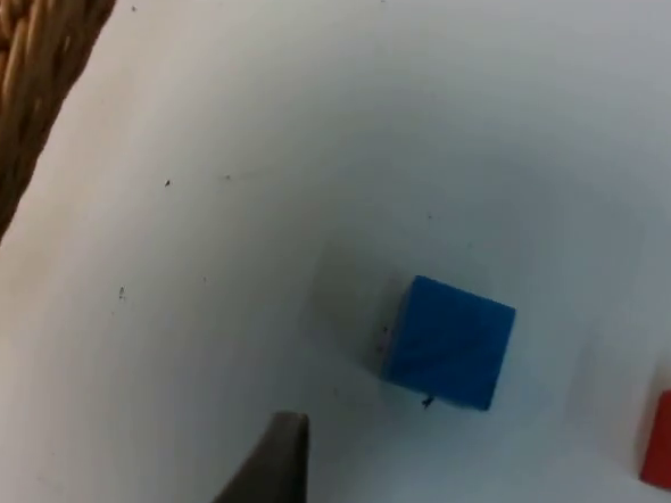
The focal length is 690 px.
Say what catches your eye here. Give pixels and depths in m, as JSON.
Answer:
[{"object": "red block", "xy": [670, 440], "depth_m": 0.316}]

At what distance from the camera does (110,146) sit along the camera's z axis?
362 mm

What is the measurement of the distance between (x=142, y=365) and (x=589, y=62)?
0.281m

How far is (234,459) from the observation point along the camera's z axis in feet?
1.063

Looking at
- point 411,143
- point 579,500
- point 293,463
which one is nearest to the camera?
point 293,463

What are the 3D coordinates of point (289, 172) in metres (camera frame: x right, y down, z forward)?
(-0.024, -0.041, 0.361)

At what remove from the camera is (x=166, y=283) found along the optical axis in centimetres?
34.5

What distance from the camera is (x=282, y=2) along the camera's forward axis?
38.6 cm

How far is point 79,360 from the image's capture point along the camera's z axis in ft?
1.097

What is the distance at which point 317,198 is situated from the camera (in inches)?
14.08

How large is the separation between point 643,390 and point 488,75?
0.179 meters

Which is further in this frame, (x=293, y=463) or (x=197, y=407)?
(x=197, y=407)

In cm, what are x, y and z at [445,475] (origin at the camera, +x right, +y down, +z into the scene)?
(5.2, 10.5, 32.4)

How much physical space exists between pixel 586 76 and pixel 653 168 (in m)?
0.060

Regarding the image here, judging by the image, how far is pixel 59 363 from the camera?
334 mm

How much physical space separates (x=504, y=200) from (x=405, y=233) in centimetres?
5.4

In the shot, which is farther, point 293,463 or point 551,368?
point 551,368

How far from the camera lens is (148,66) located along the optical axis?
0.373 metres
